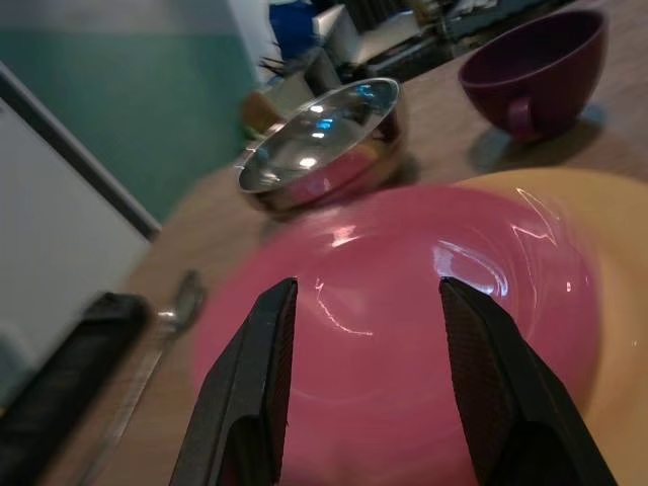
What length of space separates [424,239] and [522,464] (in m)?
0.18

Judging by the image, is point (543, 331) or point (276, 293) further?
point (543, 331)

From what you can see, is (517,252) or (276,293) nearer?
(276,293)

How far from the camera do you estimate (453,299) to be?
0.317ft

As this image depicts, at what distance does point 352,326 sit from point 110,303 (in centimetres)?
33.6

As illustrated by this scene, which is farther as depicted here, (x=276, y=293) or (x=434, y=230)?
(x=434, y=230)

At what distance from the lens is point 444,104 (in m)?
0.46

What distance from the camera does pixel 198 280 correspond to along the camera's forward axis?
0.44 m

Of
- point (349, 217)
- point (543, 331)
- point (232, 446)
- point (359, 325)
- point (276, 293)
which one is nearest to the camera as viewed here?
point (232, 446)

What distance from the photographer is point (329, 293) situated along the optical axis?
252 millimetres

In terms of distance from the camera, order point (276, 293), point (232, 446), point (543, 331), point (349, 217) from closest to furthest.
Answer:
point (232, 446)
point (276, 293)
point (543, 331)
point (349, 217)

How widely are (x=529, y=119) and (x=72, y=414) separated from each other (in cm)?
43.2

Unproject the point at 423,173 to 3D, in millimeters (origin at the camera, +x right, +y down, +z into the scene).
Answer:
(88, -58, 370)

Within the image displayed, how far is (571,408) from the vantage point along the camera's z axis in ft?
0.22

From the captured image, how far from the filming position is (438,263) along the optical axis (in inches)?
8.71

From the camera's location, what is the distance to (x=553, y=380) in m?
0.07

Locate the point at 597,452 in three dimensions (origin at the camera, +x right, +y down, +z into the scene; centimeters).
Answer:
(4.1, 3.2, 6.1)

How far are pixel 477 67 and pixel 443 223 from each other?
0.571 feet

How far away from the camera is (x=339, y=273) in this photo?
26.2cm

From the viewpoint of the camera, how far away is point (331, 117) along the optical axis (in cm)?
42.7

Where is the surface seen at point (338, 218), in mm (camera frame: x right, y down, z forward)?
(10, -15, 306)

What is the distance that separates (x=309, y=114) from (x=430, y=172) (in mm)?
152

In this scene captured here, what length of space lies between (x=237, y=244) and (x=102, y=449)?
231 millimetres
